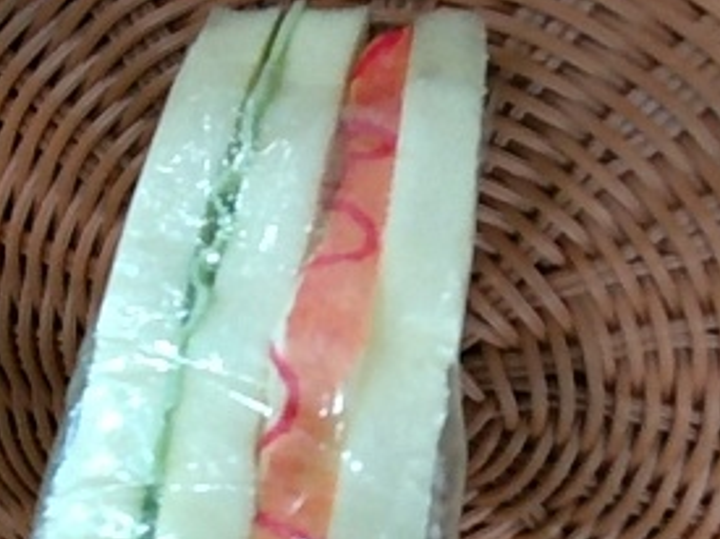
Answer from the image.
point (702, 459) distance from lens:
19.8 cm.
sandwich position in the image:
(268, 456)
